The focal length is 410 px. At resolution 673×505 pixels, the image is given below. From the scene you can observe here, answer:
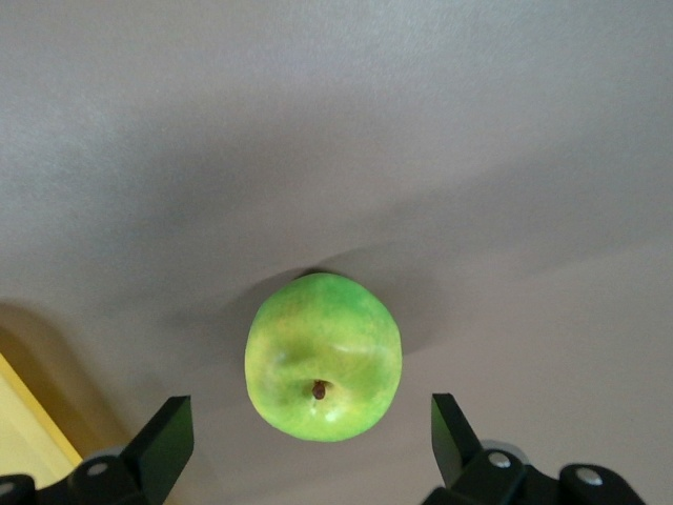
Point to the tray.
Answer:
(26, 442)

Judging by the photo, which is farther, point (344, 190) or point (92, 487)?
point (344, 190)

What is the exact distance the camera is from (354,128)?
20.7 cm

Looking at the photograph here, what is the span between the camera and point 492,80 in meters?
0.20

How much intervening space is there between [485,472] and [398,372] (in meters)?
0.10

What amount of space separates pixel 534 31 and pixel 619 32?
4.2 centimetres

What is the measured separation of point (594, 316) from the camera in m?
0.26

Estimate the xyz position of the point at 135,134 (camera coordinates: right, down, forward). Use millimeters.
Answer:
(-102, -60, 203)

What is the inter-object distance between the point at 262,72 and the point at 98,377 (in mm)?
214

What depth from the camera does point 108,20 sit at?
0.602 ft

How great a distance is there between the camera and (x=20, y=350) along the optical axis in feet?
0.82

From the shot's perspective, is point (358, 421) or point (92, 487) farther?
point (358, 421)

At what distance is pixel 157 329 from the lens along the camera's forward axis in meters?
0.25

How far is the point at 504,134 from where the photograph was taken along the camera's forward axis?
0.691 feet

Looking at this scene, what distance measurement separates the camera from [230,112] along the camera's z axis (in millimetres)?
201

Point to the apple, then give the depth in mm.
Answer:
[323,357], 179 mm

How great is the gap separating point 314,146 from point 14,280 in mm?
189

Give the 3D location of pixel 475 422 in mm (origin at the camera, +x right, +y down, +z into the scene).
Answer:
(97, 120, 288)

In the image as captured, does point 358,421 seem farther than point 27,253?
No
